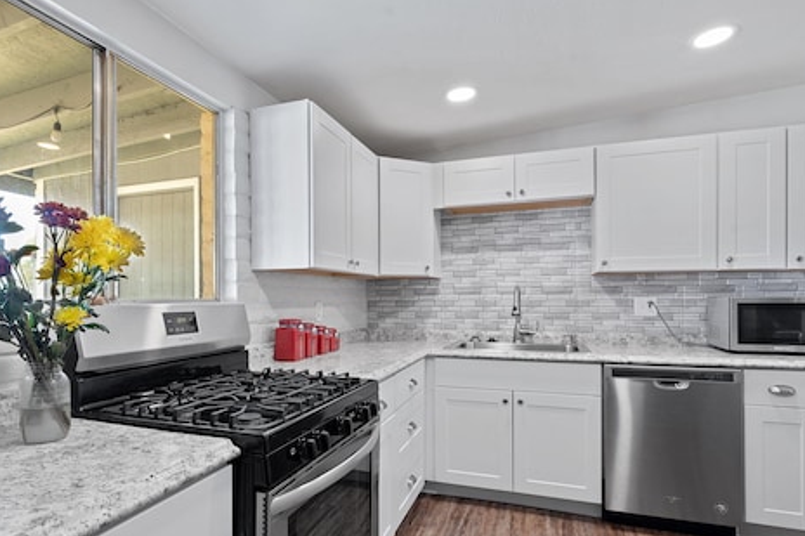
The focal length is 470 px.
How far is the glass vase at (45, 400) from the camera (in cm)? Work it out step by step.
Opposite edges: (46, 368), (45, 443)
Real size ≈ 16.6 cm
Apparent size = √((46 − 45)² + (443 − 368)²) = 75 px
Depth = focal length × real size / apparent size = 470 × 16.6 / 75 = 104.0 cm
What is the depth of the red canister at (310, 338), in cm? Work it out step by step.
Opposite edges: (311, 322), (311, 357)
Real size ≈ 18.5 cm
Apparent size = 357 − 322 = 35 px
Depth = focal length × real size / apparent size = 470 × 18.5 / 35 = 248.4 cm
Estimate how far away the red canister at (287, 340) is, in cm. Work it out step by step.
Opposite edges: (289, 318), (289, 362)
Real size ≈ 22.2 cm
Apparent size = 362 − 318 = 44 px
Depth = focal length × real size / apparent size = 470 × 22.2 / 44 = 237.1 cm
